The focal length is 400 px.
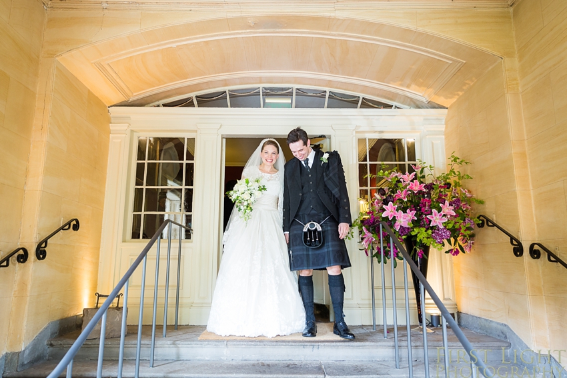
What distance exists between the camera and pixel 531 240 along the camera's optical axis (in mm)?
2824

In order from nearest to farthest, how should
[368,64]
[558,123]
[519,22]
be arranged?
[558,123]
[519,22]
[368,64]

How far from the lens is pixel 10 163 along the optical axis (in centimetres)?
282

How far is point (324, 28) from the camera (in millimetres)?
3283

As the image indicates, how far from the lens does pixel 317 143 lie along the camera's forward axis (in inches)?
164

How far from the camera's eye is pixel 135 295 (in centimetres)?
382

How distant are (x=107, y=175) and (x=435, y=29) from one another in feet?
10.8

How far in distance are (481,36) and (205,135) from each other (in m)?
2.64

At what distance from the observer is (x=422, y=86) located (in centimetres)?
390

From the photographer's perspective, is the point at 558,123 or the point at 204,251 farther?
the point at 204,251

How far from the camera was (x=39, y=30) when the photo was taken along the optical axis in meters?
3.19

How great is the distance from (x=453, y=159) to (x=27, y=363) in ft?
12.5

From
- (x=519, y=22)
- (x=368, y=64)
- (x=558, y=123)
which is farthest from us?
(x=368, y=64)

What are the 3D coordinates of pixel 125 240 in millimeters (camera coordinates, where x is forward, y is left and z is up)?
(3945, 1573, -512)

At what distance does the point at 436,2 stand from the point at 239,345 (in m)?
3.06

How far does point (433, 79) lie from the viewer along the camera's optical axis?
371 cm

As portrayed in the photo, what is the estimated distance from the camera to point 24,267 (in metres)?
2.87

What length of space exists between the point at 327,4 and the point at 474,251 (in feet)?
7.95

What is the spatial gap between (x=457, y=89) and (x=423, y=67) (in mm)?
420

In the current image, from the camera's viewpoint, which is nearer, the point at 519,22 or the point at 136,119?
the point at 519,22

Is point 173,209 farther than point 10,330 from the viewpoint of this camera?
Yes

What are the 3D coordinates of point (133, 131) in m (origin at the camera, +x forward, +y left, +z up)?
(4.12, 1.57, 0.60)

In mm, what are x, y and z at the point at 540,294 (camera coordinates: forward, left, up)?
(2744, -1784, -731)
